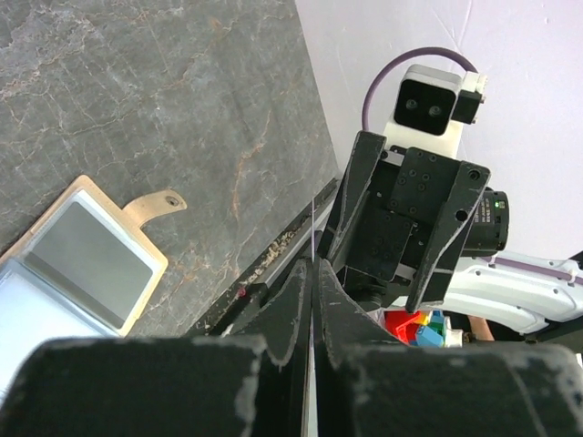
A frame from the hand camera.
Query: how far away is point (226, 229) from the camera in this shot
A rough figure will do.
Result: About 0.43 m from the camera.
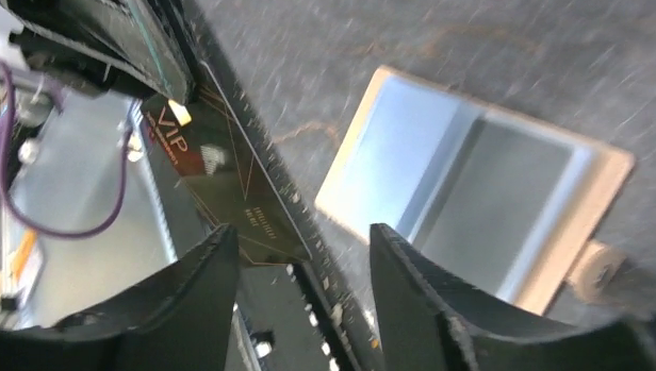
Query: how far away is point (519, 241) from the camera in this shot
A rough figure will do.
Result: About 0.23 m from the camera.
